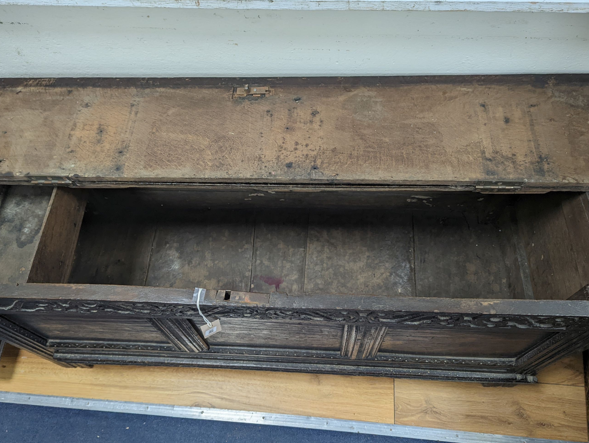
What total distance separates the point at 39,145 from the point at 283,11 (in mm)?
830

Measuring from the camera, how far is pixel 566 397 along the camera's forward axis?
5.15ft

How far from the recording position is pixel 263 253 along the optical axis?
5.38 feet

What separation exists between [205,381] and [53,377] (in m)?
0.64

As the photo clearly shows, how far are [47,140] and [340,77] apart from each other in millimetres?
921

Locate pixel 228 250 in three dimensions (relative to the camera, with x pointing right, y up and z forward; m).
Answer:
(-0.26, -0.12, 1.65)

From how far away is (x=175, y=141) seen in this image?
1244mm

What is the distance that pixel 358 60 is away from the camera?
1.26 metres

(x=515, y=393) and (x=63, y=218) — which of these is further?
(x=515, y=393)

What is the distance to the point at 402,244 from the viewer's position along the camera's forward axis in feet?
5.28

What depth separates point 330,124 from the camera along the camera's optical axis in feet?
4.03

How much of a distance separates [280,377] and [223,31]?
4.22 feet

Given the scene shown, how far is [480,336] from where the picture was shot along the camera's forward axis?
3.95ft

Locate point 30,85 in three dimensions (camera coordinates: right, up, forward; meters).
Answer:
(-0.86, 0.45, 1.35)

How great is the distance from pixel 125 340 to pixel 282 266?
2.01 ft

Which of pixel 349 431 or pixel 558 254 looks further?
pixel 349 431

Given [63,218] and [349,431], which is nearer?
[63,218]

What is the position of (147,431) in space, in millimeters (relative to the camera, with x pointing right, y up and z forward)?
(-574, -819, 1651)

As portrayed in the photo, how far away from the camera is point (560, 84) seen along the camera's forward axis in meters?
1.22

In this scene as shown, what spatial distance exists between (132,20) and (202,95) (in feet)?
0.92

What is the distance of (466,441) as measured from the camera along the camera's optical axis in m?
1.54

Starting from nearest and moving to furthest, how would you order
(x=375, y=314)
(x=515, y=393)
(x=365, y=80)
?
(x=375, y=314)
(x=365, y=80)
(x=515, y=393)

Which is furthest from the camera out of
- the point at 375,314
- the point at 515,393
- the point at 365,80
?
the point at 515,393
